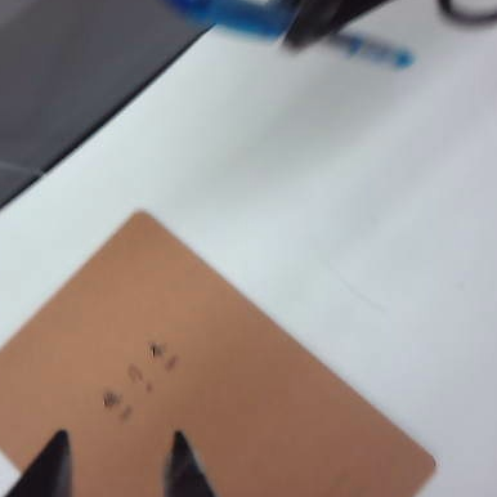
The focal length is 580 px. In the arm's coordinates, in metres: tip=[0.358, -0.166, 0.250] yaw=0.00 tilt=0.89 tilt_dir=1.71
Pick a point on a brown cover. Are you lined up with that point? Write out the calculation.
Brown cover: pixel (146, 350)
Spot straight below the gripper: (239, 452)
Error right in the picture: about -0.060 m
Error up in the picture: about 0.062 m
Picture right, in the arm's axes = (cos(yaw), sin(yaw)) = (cos(0.00), sin(0.00)) = (1.000, 0.000)
Picture up, in the arm's axes = (-sin(yaw), cos(yaw)) = (0.000, 1.000)
Move = error right * picture right + error up * picture up = -0.060 * (1.000, 0.000) + 0.062 * (0.000, 1.000) = (-0.060, 0.062) m
Goal = tip + move = (0.358, -0.166) + (-0.060, 0.062) = (0.298, -0.104) m
Distance to move = sqrt((-0.060)^2 + 0.062^2) = 0.086 m
Lined up (within 0.02 m)? 0.086 >= 0.02, so no
